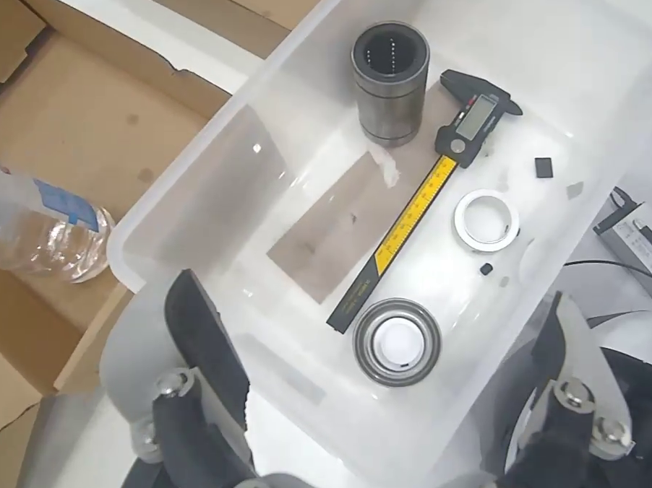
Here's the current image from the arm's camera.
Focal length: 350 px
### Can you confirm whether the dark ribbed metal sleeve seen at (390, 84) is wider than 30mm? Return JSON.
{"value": true}

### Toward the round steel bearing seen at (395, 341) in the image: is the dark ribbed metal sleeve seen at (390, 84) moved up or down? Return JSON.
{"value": "down"}

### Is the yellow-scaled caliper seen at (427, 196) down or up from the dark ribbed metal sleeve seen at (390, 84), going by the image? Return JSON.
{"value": "down"}

